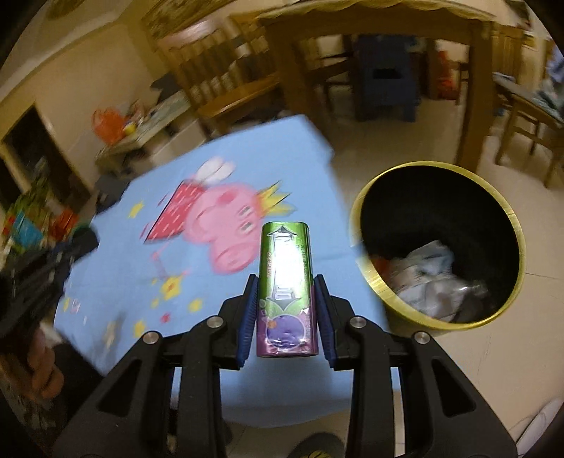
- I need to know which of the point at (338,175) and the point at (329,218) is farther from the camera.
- Looking at the point at (338,175) and the point at (329,218), the one further back is the point at (338,175).
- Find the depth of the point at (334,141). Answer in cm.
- The depth of the point at (334,141) is 116 cm.
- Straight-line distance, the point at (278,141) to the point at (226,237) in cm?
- As the crow flies, the point at (278,141) to the point at (226,237) is 20 cm.
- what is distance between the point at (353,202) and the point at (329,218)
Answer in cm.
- The 3D distance between the point at (353,202) and the point at (329,218) comes to 68 cm.
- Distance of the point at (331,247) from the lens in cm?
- The z-distance from the camera to the point at (331,247) is 19 cm.
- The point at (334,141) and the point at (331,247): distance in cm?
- The straight-line distance between the point at (334,141) and the point at (331,247) is 113 cm.
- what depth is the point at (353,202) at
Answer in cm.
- Seen from the camera, the point at (353,202) lies at a depth of 84 cm.
